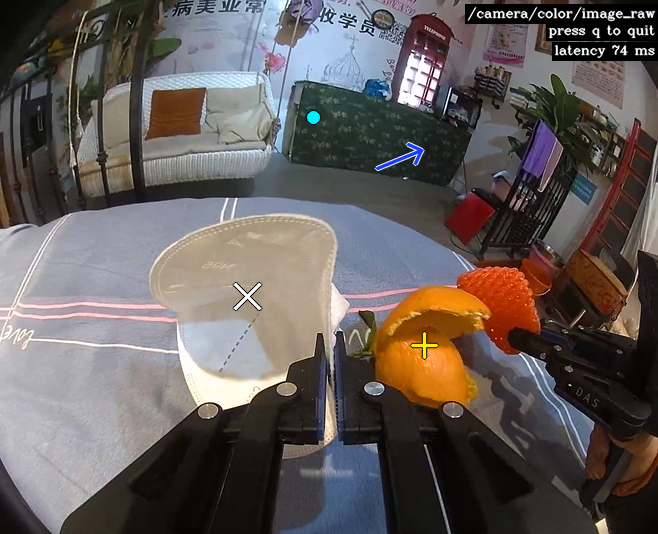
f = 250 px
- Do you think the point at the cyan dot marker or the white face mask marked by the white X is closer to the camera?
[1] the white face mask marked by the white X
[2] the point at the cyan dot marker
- 1
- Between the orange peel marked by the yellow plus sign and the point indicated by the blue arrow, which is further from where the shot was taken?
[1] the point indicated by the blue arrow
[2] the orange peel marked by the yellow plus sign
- 1
